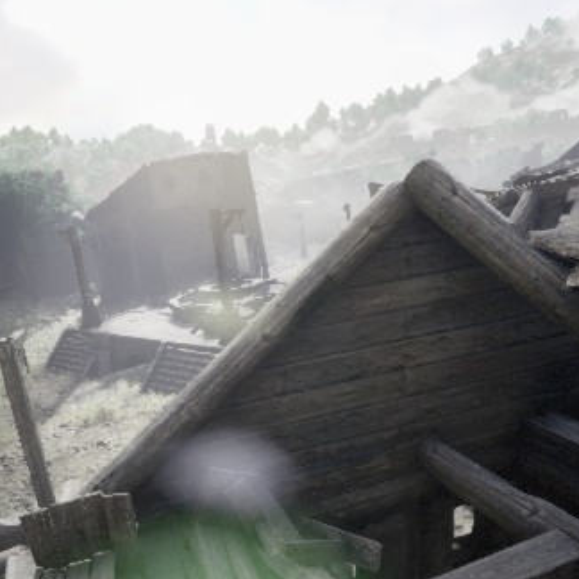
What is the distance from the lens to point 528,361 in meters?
7.49

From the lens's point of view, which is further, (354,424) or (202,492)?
(354,424)

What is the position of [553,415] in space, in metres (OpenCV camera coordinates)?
(3.30, 1.66, 7.48)

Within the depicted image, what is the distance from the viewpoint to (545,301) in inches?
227

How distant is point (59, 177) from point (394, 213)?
55.5 meters

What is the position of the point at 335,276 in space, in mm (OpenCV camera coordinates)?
(450, -91, 6215)

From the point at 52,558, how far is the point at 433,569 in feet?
16.5

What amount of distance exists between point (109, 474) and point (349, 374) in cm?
293

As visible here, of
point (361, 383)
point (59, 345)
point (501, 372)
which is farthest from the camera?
point (59, 345)

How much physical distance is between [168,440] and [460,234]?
3.64 metres

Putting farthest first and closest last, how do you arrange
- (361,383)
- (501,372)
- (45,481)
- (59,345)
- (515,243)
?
(59,345), (45,481), (501,372), (361,383), (515,243)

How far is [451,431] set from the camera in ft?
23.7

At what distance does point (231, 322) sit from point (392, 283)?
14360 mm

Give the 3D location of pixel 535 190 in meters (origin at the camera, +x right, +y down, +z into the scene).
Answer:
(6.74, -2.56, 17.52)

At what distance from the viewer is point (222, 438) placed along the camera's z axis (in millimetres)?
6247

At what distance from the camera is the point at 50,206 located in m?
46.8

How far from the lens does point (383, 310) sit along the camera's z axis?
674 centimetres

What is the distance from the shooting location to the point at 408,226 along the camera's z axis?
6731 mm

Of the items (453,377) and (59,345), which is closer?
(453,377)

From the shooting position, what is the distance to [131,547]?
502 cm

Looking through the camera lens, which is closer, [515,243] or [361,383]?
[515,243]

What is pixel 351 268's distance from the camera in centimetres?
630

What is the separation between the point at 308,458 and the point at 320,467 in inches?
7.0
